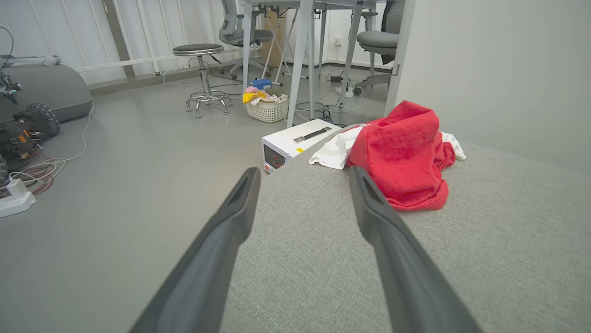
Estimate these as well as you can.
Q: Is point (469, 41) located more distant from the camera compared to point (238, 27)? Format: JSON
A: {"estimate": false}
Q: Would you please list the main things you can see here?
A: Gripper fingers, red and white cloth, stool, office chairs, desk, basket, cables
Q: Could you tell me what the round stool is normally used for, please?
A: Sitting on
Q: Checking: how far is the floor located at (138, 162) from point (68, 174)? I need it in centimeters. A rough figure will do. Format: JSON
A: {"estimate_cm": 35}
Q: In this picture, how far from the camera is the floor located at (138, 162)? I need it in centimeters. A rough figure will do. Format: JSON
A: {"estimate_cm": 117}
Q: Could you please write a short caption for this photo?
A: A gripper reaches over a grey surface towards a crumpled red cloth in an office.
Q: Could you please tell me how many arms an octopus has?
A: Eight arms
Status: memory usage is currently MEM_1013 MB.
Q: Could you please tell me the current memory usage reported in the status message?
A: The reported memory usage is MEM_1013 MB.
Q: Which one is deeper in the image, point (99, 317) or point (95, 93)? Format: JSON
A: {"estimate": "point (95, 93)"}
